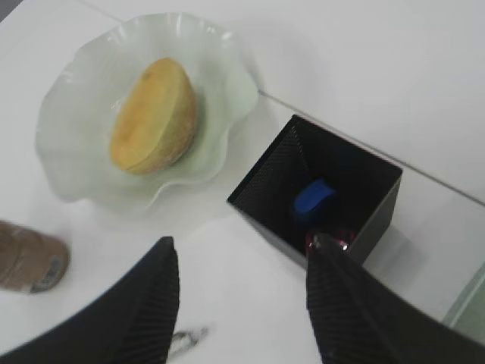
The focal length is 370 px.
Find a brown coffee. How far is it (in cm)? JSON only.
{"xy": [29, 261], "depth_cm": 31.4}
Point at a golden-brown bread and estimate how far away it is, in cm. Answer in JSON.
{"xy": [155, 117], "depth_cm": 32.5}
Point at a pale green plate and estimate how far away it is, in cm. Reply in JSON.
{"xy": [82, 164], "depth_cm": 36.9}
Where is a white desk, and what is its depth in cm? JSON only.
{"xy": [393, 83], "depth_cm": 34.5}
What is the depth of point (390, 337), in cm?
6.6
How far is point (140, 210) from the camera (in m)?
0.30
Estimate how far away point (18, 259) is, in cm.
30.4
